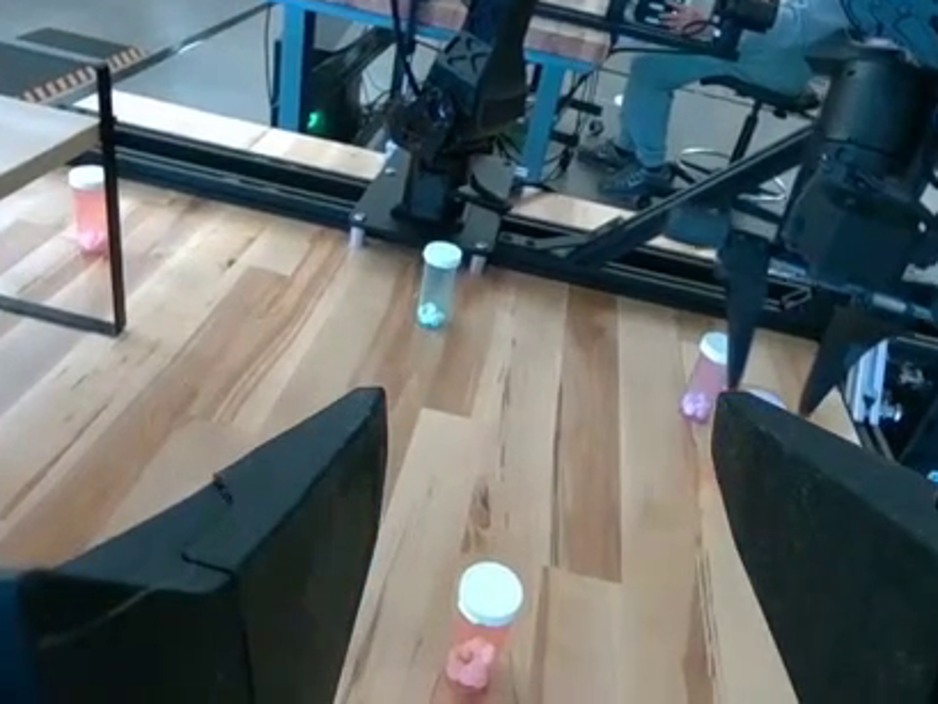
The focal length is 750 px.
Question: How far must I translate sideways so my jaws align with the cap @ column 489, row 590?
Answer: 14 millimeters to the left

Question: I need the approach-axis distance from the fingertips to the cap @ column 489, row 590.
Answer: 150 millimeters

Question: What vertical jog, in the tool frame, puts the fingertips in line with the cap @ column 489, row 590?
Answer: 162 millimeters down

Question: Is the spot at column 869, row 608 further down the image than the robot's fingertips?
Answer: yes

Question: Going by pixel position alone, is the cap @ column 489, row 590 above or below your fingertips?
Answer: below

